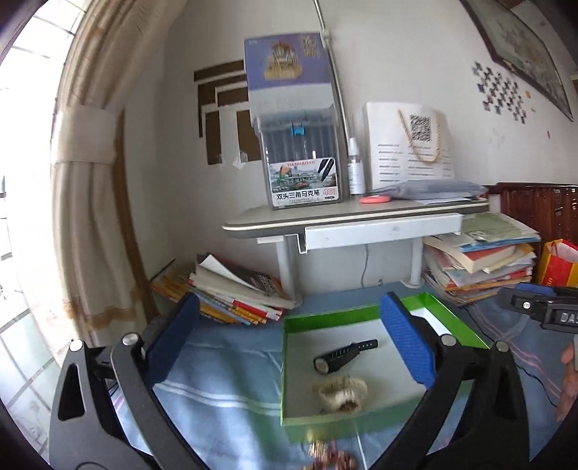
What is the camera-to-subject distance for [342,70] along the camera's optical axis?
0.485 m

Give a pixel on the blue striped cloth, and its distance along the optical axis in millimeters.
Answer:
(224, 383), 281 millimeters

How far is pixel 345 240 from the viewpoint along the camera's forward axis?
276 millimetres

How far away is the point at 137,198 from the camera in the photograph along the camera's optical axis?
15.98 inches

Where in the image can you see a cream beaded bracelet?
[341, 392]

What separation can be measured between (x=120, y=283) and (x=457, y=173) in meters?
0.889

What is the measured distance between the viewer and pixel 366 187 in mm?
440

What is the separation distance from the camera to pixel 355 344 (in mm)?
325

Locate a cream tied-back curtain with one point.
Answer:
[83,203]

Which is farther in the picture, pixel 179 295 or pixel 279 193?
pixel 179 295

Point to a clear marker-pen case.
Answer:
[303, 166]

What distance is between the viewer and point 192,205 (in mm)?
557

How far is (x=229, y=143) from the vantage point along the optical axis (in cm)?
52.9

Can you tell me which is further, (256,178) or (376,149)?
(256,178)

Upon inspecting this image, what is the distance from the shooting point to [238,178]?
546 millimetres

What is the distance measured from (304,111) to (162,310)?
1.701 feet

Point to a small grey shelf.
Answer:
[347, 217]

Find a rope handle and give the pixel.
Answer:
[410, 141]

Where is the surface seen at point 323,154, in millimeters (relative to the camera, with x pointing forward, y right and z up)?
(388, 64, 136)

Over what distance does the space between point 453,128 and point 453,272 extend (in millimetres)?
466

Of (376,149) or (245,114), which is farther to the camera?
(245,114)

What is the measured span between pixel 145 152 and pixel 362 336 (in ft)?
2.022

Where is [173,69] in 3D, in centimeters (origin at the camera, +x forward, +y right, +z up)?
(47.7, -34.9, 48.6)
